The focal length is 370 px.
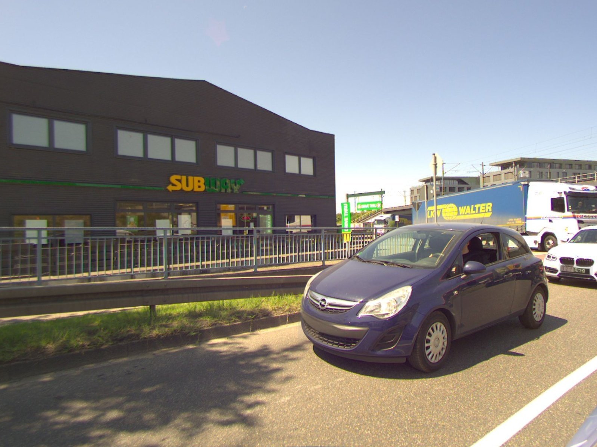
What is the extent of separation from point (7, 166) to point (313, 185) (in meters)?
14.3

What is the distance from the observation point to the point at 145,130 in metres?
16.1

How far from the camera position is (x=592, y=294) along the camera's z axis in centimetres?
742

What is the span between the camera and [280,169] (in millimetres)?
20891

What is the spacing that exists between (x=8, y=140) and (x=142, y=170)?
442 centimetres

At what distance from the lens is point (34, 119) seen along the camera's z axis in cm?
1363

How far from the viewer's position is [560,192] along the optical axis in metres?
19.4

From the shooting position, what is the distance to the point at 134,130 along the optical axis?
625 inches

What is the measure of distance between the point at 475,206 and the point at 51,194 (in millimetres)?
24906

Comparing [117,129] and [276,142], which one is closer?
[117,129]

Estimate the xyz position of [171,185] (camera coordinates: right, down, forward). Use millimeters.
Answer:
(-5577, -1605, 16587)

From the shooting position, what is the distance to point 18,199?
13.2 metres

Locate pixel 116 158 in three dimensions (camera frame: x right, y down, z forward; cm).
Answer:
(-731, -252, 1530)

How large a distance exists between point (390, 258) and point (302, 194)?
1729 cm

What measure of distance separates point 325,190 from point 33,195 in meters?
14.8

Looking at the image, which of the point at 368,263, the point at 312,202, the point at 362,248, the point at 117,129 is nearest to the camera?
the point at 368,263

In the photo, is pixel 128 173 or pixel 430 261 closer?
pixel 430 261

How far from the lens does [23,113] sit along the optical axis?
13388 millimetres

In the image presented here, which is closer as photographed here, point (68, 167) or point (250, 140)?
point (68, 167)

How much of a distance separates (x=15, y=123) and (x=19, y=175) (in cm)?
177

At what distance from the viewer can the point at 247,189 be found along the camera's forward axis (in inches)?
762

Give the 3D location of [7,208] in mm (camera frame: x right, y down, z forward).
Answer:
(-9849, -505, 13032)

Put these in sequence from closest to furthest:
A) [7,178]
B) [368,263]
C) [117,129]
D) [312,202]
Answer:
[368,263], [7,178], [117,129], [312,202]
